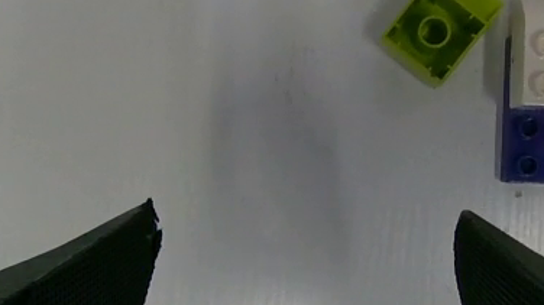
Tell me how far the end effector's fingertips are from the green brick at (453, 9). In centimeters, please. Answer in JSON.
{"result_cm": 12.5}
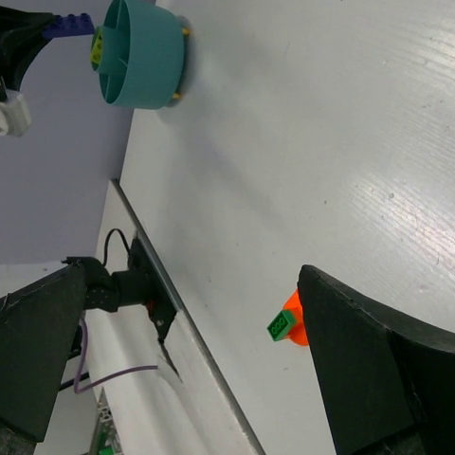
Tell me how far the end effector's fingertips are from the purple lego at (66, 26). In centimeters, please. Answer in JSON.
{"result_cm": 43.9}
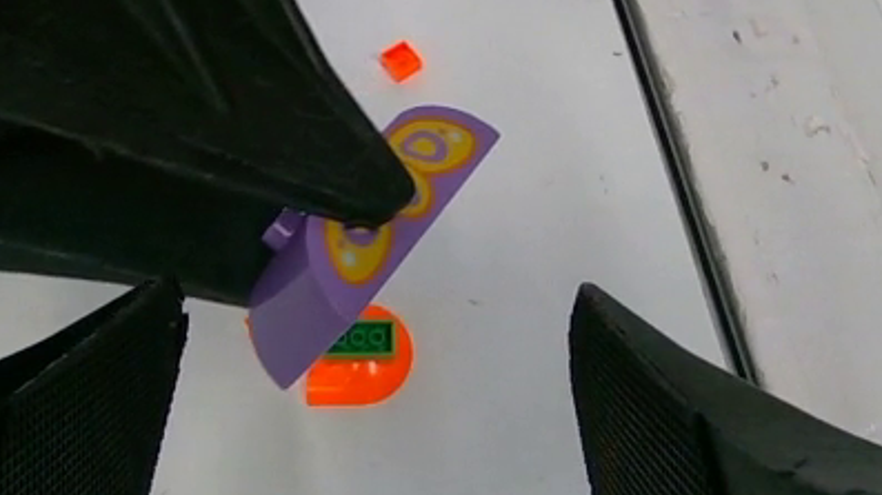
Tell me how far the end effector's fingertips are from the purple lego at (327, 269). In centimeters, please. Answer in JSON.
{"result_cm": 1.2}
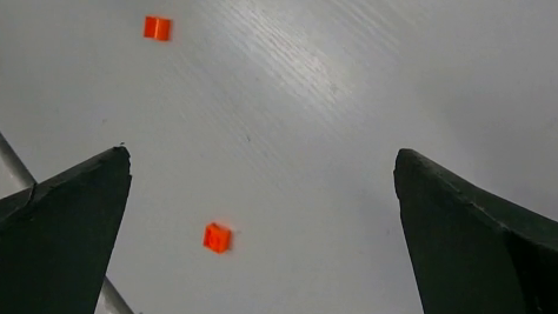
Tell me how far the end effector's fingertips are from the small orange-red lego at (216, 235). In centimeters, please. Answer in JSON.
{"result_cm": 19.6}
